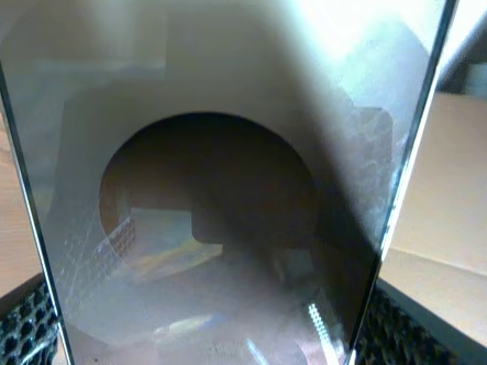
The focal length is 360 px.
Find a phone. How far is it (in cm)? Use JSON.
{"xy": [216, 90], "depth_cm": 6.9}
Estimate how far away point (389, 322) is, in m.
0.07
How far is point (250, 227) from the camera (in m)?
0.08
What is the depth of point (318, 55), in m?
0.07
